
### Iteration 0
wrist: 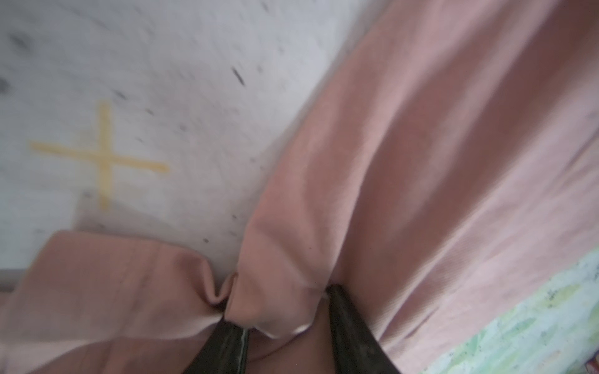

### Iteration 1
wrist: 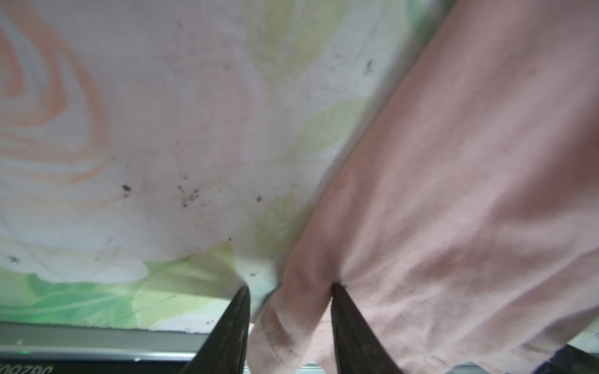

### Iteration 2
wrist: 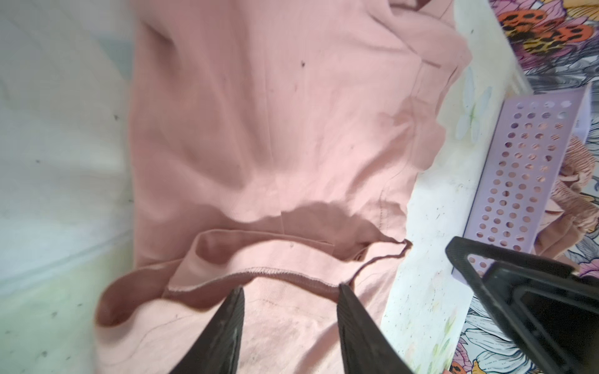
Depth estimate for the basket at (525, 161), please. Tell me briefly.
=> 32.4 cm.
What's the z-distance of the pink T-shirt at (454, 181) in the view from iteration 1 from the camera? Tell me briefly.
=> That's 6.8 cm.
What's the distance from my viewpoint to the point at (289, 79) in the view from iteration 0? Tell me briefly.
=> The point at (289, 79) in the view from iteration 0 sits about 6.5 cm away.
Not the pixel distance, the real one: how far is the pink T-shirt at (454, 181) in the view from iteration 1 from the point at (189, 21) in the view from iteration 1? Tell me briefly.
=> About 8.4 cm, straight-line.
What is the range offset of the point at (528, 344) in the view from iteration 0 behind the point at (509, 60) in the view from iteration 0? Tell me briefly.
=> It's 15.3 cm deeper.
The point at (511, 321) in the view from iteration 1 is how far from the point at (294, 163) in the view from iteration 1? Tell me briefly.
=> roughly 13.7 cm
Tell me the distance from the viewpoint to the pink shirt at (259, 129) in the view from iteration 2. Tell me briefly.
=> I'd estimate 10.8 cm.
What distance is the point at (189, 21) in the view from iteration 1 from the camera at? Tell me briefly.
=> 4.4 cm, roughly.
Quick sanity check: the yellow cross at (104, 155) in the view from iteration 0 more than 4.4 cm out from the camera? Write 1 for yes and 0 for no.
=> 1
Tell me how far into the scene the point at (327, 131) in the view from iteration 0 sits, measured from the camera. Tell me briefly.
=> About 7.0 cm from the camera.
